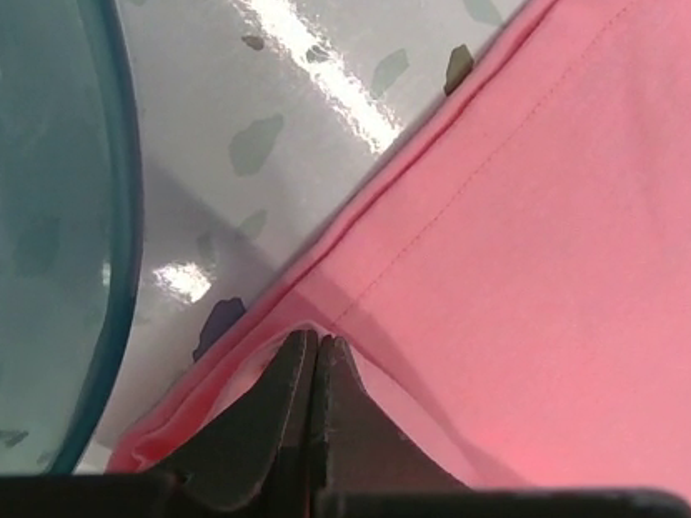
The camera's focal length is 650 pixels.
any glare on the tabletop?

yes, bright reflections near the top and left

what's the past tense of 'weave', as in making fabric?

wove

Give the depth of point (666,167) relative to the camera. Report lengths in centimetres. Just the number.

19.8

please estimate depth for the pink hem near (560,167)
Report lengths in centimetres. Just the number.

18.5

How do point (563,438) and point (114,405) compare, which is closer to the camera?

point (114,405)

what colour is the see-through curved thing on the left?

teal / blue-green

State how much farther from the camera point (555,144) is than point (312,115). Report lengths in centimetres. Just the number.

2.6

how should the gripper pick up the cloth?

Pinch the folded edge gently and lift slowly so it doesn't slip or snag.

